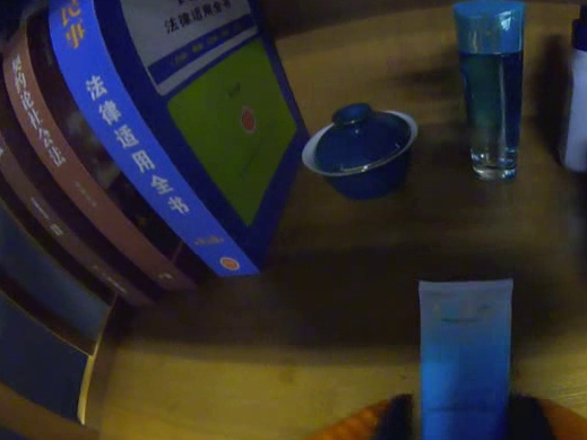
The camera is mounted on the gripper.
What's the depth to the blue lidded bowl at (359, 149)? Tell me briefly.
219 mm.
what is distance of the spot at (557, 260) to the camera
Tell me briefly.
Depth: 160 mm.
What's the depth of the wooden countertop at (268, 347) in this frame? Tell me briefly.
Close to 204 mm.
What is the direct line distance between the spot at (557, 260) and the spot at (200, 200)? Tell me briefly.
Approximately 203 mm.
